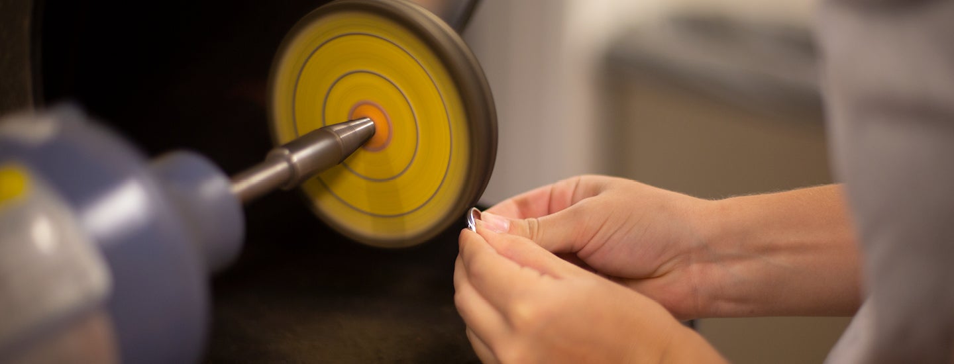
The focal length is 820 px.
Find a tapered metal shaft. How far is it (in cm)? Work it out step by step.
Position in the image: (303, 158)
Endpoints: (233, 192), (373, 124)
Span in pixels = √((373 − 233)² + (192 − 124)²) = 156 px
True span ≈ 11.0 cm
Depth = focal length × true span / span in pixels = 820 × 11.0 / 156 = 57.8 cm
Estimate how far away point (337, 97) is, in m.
0.680
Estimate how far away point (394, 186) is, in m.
0.675
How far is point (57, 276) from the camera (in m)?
0.378
